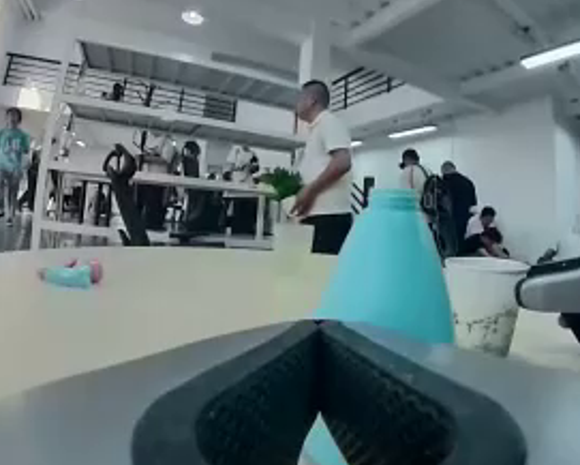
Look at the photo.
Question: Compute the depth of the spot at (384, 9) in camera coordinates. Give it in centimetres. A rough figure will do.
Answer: 253 cm or so.

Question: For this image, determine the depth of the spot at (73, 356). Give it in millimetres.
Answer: Roughly 222 mm from the viewpoint.

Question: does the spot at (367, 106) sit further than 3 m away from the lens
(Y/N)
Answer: Y.

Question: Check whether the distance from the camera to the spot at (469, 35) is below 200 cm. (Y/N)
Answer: N.

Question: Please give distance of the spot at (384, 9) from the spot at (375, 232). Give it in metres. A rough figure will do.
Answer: My estimate is 3.28 m.

